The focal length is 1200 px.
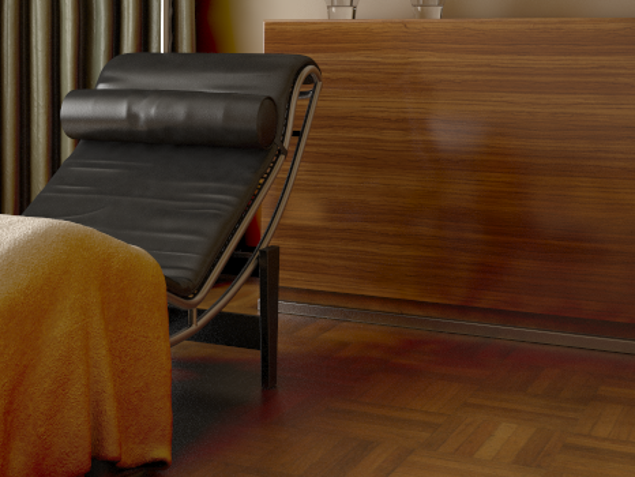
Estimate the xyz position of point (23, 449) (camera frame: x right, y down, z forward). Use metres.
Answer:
(-0.48, 0.35, 1.97)

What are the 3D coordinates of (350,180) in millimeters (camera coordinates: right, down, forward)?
(96, -172, 3587)

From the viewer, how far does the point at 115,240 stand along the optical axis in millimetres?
2236

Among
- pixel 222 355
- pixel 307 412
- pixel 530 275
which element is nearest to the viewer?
pixel 307 412

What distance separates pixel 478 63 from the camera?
340 cm

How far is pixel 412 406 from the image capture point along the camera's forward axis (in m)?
2.83

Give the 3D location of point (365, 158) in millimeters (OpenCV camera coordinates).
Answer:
(139, -235, 3560)

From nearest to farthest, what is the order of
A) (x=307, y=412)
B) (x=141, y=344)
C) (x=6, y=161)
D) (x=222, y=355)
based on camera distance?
1. (x=141, y=344)
2. (x=307, y=412)
3. (x=222, y=355)
4. (x=6, y=161)

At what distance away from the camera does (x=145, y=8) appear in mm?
3933

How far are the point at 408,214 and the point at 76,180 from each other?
103cm

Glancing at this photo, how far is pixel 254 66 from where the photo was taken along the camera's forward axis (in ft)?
9.99

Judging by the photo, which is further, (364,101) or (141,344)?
(364,101)

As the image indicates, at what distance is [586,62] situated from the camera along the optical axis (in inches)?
130

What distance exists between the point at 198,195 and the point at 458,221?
95cm

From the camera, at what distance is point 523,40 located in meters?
3.35

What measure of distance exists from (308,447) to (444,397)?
51cm

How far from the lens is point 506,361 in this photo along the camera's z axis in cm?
326

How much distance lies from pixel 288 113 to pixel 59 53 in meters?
1.19

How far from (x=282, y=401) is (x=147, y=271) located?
0.65 meters

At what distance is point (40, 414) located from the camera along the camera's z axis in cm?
199

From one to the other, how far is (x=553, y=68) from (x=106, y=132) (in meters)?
1.23

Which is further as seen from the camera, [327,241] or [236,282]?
[327,241]

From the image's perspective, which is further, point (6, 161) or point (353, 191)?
point (6, 161)
